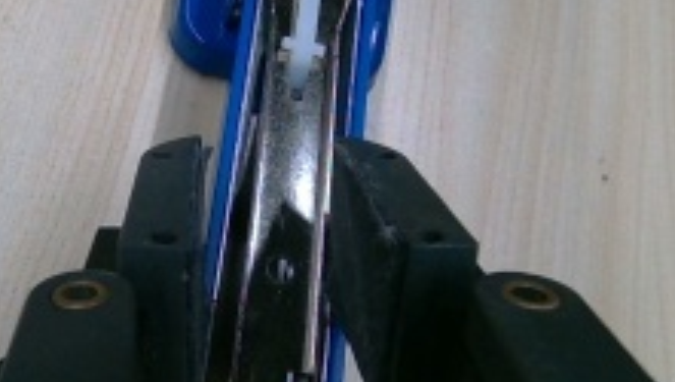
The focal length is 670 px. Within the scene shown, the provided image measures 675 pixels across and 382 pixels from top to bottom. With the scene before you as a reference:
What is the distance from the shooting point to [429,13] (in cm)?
17.7

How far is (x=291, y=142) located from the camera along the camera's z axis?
0.10 metres

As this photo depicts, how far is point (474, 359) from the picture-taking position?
0.08m

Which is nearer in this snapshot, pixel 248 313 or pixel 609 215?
pixel 248 313

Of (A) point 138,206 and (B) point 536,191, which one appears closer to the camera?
(A) point 138,206

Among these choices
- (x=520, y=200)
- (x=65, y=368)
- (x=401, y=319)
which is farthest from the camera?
(x=520, y=200)

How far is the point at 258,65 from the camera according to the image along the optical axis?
4.26 inches

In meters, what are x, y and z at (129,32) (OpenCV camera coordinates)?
(-0.048, -0.037, 0.148)

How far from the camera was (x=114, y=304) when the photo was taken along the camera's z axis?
69mm

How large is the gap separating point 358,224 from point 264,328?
20 mm

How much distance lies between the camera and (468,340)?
78mm

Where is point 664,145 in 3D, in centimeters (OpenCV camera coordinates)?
(8.3, -1.2, 18.9)

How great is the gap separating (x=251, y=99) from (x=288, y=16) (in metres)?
0.02

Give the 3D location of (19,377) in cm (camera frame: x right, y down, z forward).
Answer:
(-2.9, 1.7, 5.7)

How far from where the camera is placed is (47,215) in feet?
0.43

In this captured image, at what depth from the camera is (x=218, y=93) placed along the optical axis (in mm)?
151

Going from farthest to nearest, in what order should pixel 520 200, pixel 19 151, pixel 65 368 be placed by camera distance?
pixel 520 200
pixel 19 151
pixel 65 368

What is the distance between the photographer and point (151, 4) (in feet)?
0.50

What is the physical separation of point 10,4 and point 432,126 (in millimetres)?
103

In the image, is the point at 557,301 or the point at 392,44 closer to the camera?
the point at 557,301

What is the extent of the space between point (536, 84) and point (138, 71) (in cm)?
10.1

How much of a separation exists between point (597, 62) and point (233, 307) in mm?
137
